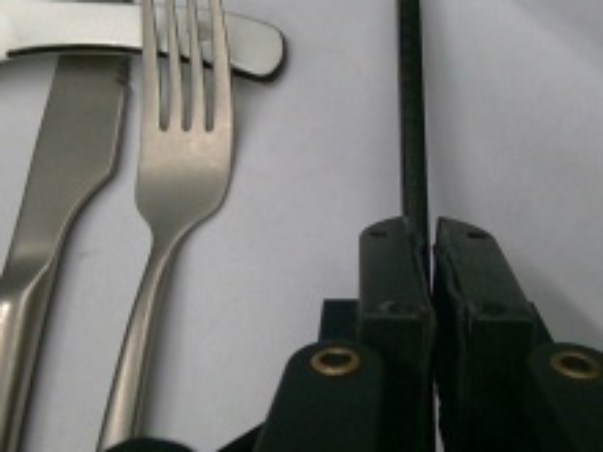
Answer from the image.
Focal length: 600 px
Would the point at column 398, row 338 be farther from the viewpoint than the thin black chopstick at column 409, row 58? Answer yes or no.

No.

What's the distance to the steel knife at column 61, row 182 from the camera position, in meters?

That's 0.149m.

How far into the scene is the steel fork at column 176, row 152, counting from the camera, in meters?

Estimated at 0.146m.

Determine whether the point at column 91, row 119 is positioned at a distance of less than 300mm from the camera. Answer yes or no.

Yes.

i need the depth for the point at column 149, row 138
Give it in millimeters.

Close to 148mm.

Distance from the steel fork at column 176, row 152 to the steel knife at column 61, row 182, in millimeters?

The distance is about 29mm.

